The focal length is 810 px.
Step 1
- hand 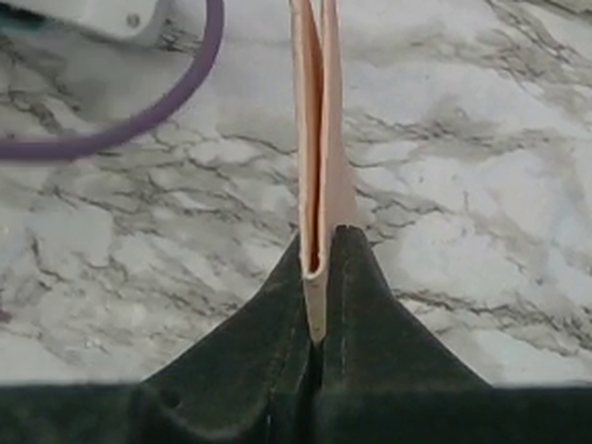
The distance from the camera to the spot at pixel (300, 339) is 9.4 cm.
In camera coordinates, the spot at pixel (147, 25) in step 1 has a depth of 37.8 cm.
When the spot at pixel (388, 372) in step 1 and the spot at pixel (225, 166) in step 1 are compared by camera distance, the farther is the spot at pixel (225, 166) in step 1.
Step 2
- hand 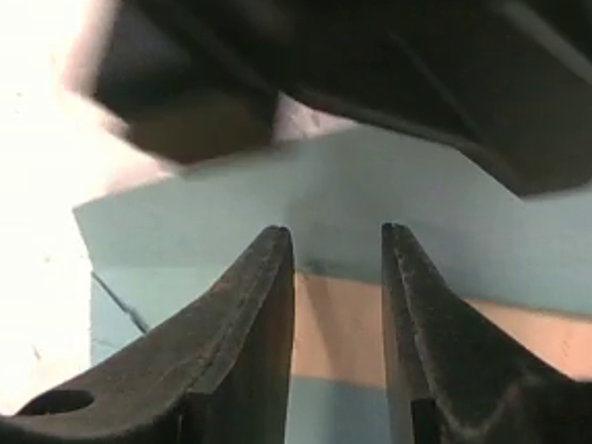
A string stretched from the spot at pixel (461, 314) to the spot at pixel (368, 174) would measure 6.7 cm.
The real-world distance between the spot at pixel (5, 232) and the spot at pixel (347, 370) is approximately 8.2 cm.
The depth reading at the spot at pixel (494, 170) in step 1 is 43.4 cm.
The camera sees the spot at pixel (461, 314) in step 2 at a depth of 10.0 cm.
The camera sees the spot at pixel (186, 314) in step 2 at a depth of 10.7 cm.
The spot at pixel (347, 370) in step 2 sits 16.7 cm from the camera.
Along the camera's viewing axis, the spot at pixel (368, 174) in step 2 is 16.4 cm out.
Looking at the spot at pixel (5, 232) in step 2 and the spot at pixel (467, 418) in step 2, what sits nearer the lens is the spot at pixel (467, 418) in step 2.
